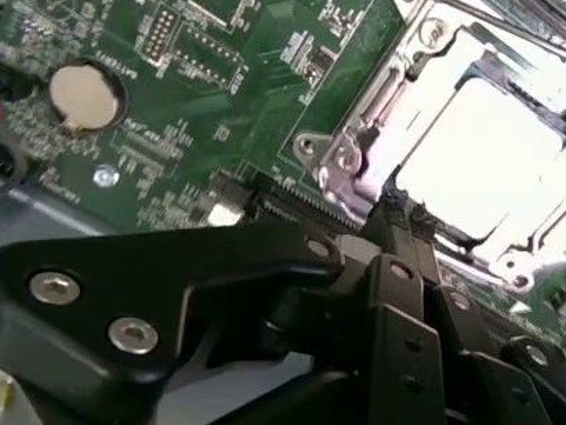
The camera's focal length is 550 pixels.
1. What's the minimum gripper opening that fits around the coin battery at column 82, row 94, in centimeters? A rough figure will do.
roughly 2 centimeters
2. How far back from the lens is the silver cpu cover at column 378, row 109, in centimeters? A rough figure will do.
Somewhere near 17 centimeters.
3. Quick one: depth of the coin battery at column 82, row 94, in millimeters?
166 millimeters or so.
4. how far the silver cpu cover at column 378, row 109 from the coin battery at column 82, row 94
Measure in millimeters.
Looks like 91 millimeters.
